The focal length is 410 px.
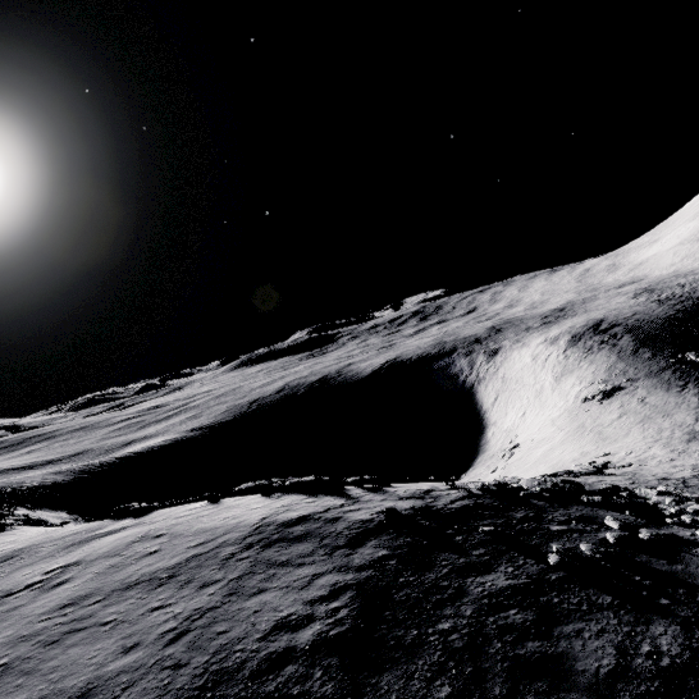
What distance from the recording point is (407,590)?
38.0ft

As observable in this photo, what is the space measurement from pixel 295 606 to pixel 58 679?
570cm

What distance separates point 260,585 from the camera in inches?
486

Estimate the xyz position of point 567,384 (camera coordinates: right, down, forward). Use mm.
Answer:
(32716, 5169, 62119)

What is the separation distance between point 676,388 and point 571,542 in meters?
46.2

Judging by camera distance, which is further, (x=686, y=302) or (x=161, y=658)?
(x=686, y=302)

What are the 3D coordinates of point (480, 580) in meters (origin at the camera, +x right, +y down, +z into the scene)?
(3.71, 6.51, 11.96)

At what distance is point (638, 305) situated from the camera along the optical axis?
80106mm

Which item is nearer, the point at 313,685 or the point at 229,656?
the point at 313,685

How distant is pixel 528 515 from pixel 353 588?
815 cm

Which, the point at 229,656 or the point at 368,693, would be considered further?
the point at 229,656

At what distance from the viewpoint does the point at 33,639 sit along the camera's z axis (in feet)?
38.8

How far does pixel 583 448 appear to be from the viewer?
147ft

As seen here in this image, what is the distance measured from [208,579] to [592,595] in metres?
10.9

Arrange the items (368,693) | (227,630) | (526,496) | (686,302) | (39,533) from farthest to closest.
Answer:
(686,302)
(39,533)
(526,496)
(227,630)
(368,693)

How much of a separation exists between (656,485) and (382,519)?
53.1ft

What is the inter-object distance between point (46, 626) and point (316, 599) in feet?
26.7

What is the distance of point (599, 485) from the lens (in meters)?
22.3

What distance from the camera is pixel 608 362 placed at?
196 feet

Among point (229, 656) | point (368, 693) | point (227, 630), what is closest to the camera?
point (368, 693)

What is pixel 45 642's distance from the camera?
1160 centimetres

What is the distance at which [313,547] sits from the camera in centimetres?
1418

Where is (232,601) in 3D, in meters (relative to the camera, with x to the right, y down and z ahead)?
(-3.28, 7.01, 11.78)
